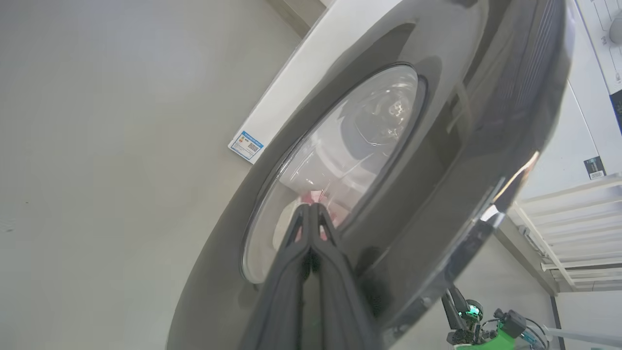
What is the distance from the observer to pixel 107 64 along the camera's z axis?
0.643 m

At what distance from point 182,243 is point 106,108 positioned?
40.6cm

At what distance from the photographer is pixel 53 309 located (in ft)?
1.419

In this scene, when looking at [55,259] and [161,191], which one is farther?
[161,191]

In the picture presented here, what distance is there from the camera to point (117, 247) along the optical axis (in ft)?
1.740

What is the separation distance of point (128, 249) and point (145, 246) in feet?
0.112

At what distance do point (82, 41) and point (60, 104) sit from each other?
0.680 ft

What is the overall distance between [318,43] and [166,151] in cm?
52.1

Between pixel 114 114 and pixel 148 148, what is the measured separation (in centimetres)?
11.8

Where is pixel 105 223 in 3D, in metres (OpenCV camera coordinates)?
(-0.466, 0.128, 0.528)

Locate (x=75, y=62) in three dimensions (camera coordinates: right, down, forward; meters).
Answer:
(-0.608, -0.271, 0.590)

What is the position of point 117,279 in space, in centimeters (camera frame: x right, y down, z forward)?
(-42.4, 24.7, 51.0)

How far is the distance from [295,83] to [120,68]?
21.77 inches

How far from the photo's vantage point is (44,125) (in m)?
0.511

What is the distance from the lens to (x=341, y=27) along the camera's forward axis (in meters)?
0.390

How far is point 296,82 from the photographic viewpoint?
47.9 cm

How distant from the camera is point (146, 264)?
55.0 centimetres

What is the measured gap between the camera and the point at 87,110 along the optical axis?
577 millimetres

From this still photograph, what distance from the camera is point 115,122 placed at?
611mm
